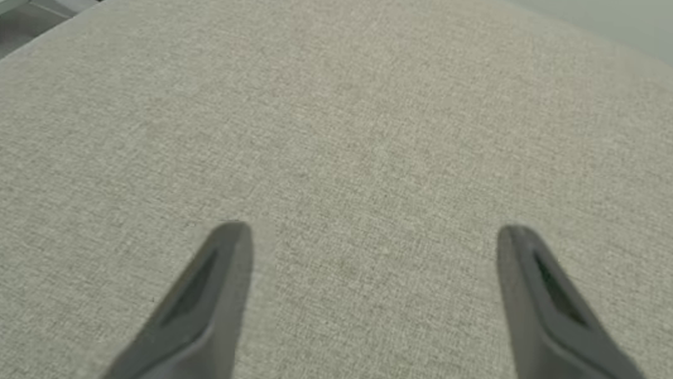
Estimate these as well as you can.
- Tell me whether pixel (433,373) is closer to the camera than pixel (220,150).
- Yes
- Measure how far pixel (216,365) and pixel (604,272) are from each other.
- 0.222 metres
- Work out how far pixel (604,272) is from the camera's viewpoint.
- 0.261 metres
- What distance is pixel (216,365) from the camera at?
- 0.084 metres
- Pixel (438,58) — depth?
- 0.373 metres
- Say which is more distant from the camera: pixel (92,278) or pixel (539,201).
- Pixel (539,201)
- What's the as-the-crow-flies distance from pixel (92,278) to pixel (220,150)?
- 0.084 metres
